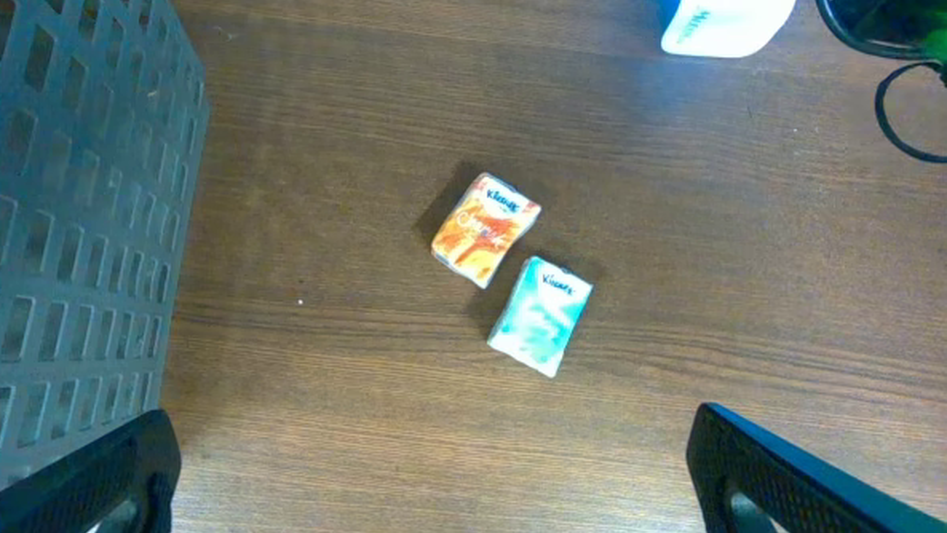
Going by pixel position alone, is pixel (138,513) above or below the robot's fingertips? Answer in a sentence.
Pixel (138,513) appears below the robot's fingertips in the frame.

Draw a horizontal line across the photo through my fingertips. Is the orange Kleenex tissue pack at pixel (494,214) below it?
No.

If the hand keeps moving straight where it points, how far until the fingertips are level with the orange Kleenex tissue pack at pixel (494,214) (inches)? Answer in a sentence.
Along the gripper's pointing direction, the orange Kleenex tissue pack at pixel (494,214) lies ahead of the fingertips by 11.9 inches.

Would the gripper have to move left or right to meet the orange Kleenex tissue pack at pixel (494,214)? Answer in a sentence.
Aligning the TCP with the orange Kleenex tissue pack at pixel (494,214) requires a shift to the right.

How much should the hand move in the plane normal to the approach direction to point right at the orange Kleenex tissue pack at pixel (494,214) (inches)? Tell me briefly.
Shift 1.7 inches to the right and 3.0 inches down.

